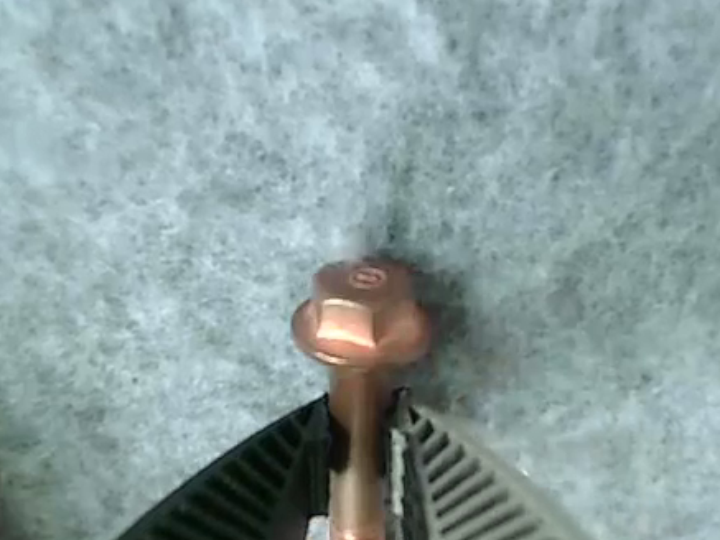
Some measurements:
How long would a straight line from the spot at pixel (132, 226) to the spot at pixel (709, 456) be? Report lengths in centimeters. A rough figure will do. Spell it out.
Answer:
eleven centimetres
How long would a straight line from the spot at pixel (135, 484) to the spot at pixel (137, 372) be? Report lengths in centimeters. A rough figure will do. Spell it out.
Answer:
two centimetres
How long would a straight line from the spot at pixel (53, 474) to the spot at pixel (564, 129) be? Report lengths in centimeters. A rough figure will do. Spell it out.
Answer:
ten centimetres
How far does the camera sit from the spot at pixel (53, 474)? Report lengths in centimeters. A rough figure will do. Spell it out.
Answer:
thirteen centimetres
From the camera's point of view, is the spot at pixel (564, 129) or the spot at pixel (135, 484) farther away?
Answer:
the spot at pixel (135, 484)
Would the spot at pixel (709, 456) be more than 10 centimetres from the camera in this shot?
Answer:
yes
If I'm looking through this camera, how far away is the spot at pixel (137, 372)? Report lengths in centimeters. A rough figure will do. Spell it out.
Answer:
twelve centimetres
